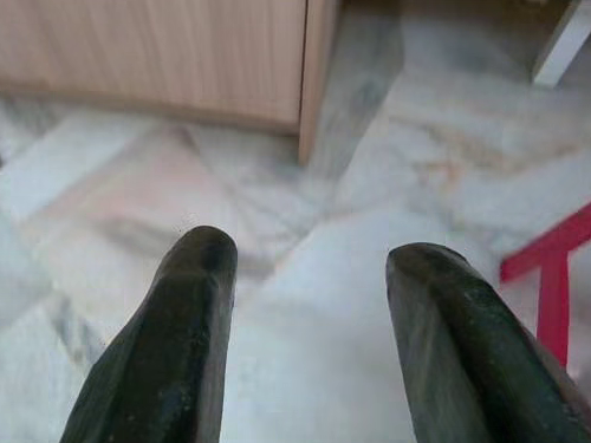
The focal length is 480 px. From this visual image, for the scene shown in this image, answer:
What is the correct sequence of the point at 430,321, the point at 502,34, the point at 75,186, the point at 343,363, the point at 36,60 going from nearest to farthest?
the point at 430,321
the point at 343,363
the point at 36,60
the point at 75,186
the point at 502,34

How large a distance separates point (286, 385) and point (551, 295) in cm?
31.6

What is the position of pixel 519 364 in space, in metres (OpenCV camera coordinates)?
(0.028, 0.018, 0.062)

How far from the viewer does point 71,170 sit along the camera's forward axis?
739 millimetres

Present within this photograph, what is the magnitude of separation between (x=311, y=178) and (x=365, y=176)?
0.275 feet

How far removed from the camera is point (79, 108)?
80.8cm

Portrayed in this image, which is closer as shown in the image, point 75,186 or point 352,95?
point 75,186

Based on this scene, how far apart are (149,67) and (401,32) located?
50.7 centimetres

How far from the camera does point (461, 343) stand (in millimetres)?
68

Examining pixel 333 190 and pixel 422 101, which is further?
pixel 422 101

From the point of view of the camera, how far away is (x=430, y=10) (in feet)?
3.118

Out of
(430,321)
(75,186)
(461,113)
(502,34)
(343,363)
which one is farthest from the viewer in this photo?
(502,34)

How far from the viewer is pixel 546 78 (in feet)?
2.805

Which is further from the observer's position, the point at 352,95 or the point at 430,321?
the point at 352,95

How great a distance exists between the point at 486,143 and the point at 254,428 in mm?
571

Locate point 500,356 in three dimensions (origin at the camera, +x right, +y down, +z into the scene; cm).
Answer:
(2.7, 1.8, 6.3)

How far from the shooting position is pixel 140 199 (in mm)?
715

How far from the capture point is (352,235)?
693mm

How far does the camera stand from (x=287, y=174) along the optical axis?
0.744m

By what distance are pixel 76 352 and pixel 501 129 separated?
73.3 cm

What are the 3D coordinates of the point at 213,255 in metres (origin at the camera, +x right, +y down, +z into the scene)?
(-0.015, 0.006, 0.090)

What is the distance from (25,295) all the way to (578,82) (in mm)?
969

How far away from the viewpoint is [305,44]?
0.552m
